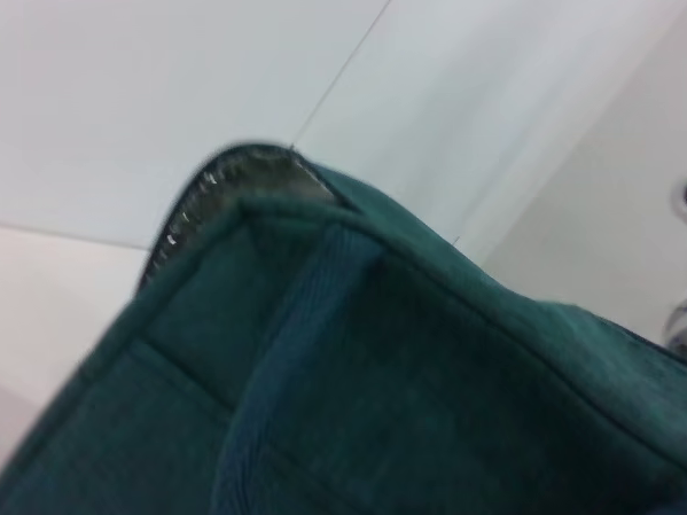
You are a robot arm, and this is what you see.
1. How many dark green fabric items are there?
There is one dark green fabric item.
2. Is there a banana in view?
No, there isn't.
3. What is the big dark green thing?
A piece of fabric, perhaps a bag.
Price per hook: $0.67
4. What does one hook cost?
One hook costs $0.67.
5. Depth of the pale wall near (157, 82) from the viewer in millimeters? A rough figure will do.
509 mm
